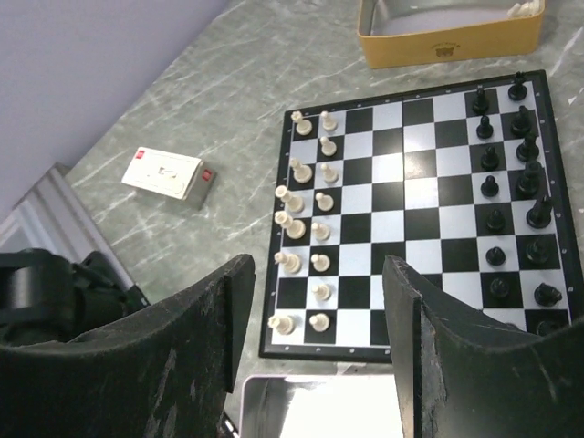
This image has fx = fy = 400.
Input: Find the distance between the spot at column 30, row 32 and the camera. Answer in cm. No need to be exact.
Output: about 52 cm
Input: Find the distance between the spot at column 290, row 421 and the camera. Answer in cm. No need to be exact.
Output: about 36 cm
Input: Find the distance between the spot at column 77, row 22 and the camera. Answer in cm. No need to be exact.
Output: about 55 cm
